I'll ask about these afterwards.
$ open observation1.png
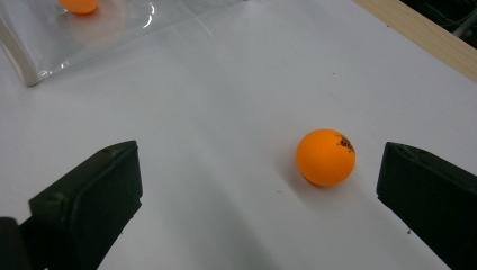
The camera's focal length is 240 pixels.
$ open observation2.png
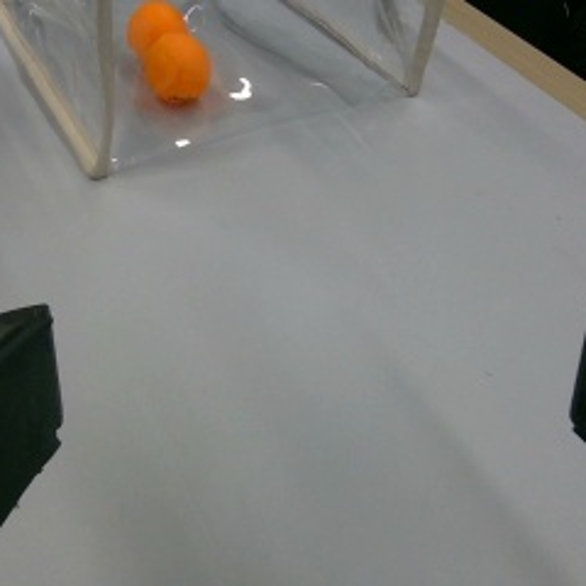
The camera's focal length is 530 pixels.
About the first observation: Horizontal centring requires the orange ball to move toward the left.
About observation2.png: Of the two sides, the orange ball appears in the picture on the left.
